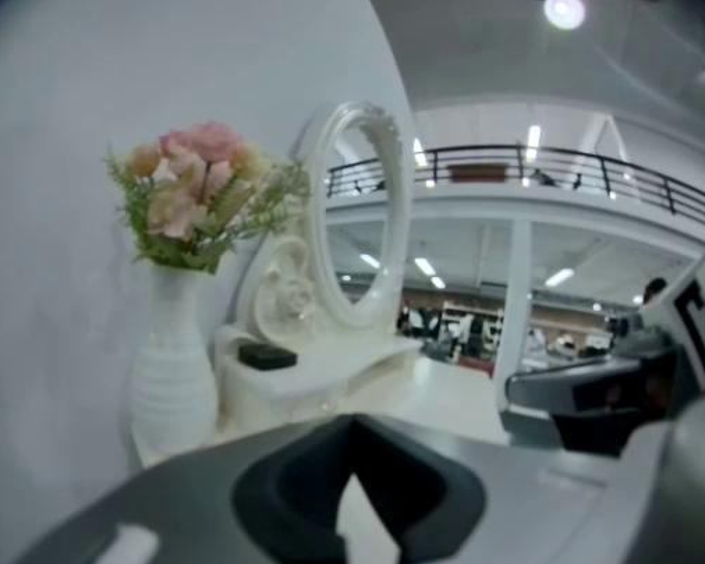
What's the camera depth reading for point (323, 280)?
41.8 cm
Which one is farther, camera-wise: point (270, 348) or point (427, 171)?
point (427, 171)
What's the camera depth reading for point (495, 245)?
313.5 cm
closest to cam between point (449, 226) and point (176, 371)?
point (176, 371)
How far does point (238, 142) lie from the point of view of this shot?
13.8 cm
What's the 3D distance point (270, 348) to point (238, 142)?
25.0 cm
